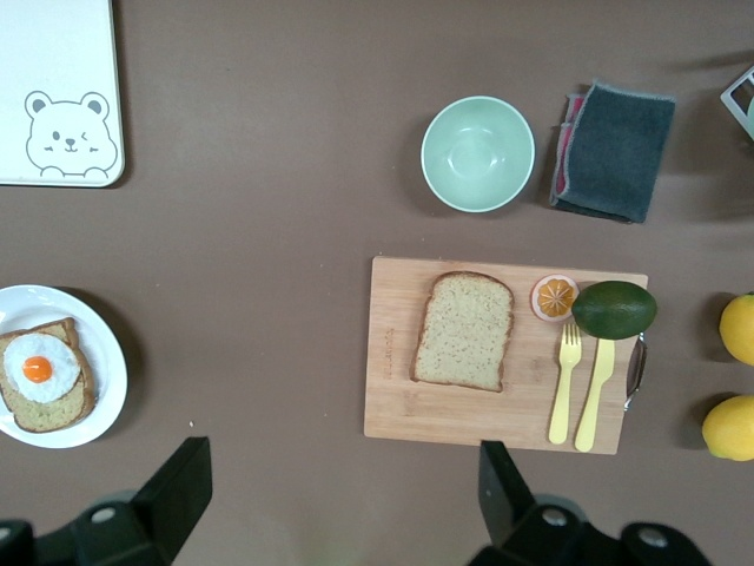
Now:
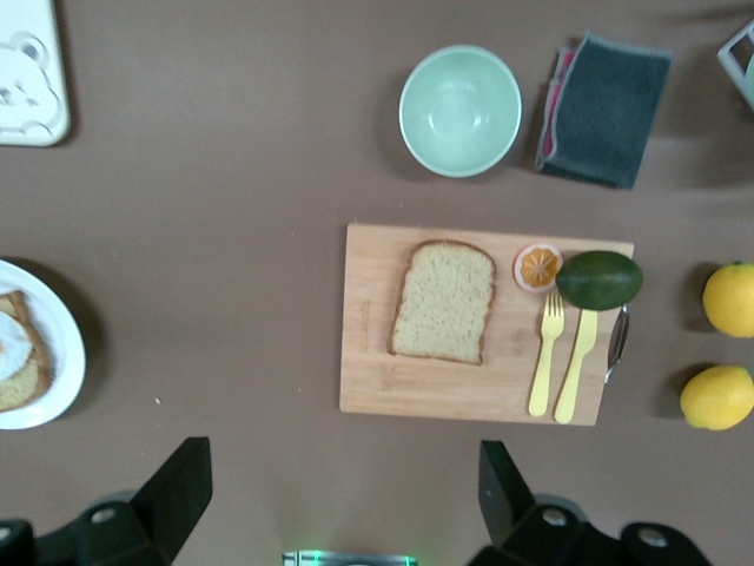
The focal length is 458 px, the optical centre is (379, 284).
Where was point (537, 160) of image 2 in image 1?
[551, 197]
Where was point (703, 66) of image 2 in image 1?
[707, 108]
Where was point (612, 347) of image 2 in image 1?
[630, 375]
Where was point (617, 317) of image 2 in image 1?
[635, 346]
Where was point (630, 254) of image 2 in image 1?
[645, 284]
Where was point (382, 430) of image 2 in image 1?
[405, 456]
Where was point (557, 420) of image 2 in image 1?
[578, 448]
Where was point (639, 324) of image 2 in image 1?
[656, 353]
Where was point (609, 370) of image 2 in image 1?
[628, 399]
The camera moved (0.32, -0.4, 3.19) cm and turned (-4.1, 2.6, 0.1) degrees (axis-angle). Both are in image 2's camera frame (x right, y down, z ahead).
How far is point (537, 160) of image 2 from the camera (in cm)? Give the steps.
Same point in image 1: (551, 197)
Lens distortion: small
Without the rotation = (551, 197) rotated by (4.1, -2.6, -0.1) degrees = (530, 164)
Shift in x = 530 - 537 = -7 px, too small to triangulate
Depth by eye: about 50.3 cm
